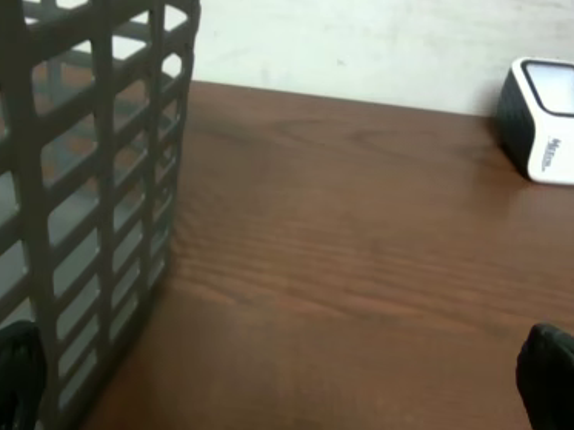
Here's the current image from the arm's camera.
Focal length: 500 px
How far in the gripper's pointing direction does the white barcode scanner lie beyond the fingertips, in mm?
358 mm
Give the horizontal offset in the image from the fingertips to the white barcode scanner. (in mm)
Right by 257 mm
